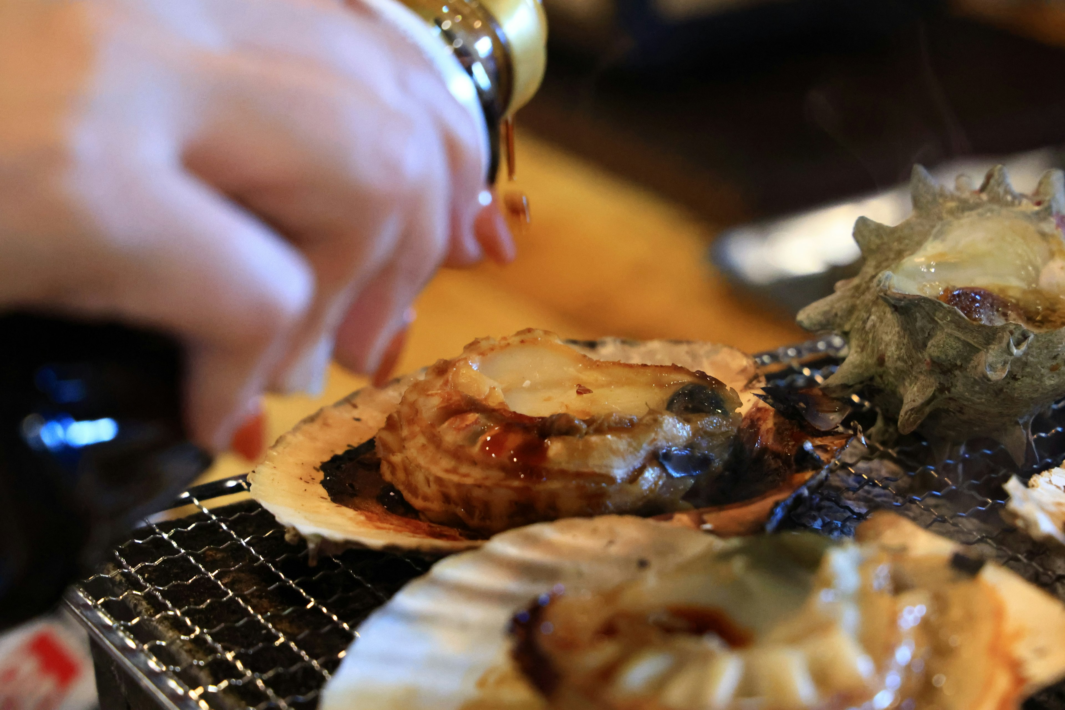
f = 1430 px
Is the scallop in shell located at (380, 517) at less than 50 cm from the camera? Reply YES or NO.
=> YES
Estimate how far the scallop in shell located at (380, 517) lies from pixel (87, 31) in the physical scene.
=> ~11.8 cm
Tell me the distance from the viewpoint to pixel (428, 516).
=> ~27.7 cm
